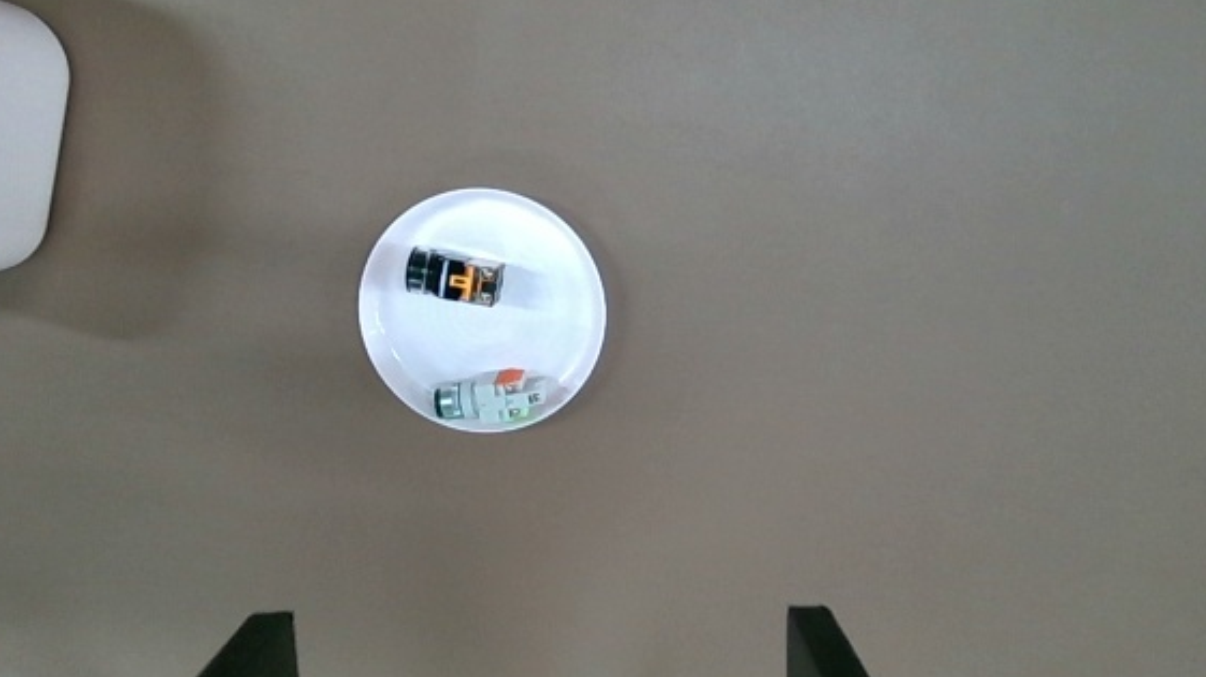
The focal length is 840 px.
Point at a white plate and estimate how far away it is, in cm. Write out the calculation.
Location: (544, 327)
Endpoints: (360, 310), (605, 310)
Size in pixels = 605 - 360 = 245 px
Physical size ~ 18.4 cm
Distance = focal length * physical size / size in pixels = 840 * 18.4 / 245 = 63.1 cm
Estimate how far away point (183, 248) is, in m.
0.639
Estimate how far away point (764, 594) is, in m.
0.670
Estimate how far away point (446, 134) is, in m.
0.612
